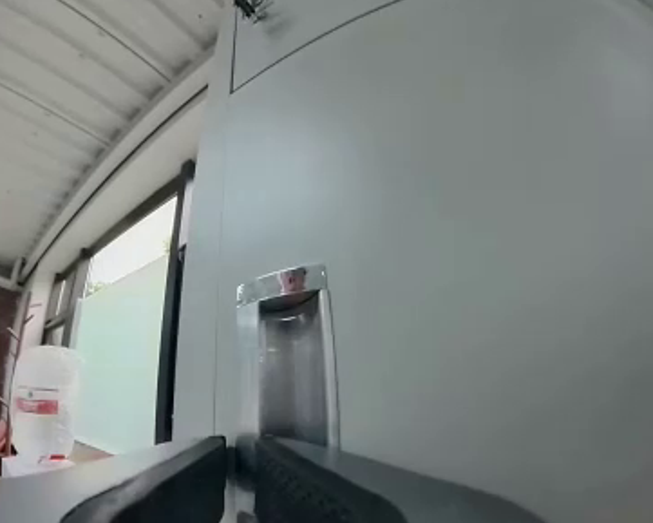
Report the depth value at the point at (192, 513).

About 59 mm.

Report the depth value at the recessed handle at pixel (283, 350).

About 108 mm.

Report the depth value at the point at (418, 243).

About 114 mm.

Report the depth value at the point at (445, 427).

About 72 mm.

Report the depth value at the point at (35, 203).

About 1685 mm.

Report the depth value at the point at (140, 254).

About 1658 mm.

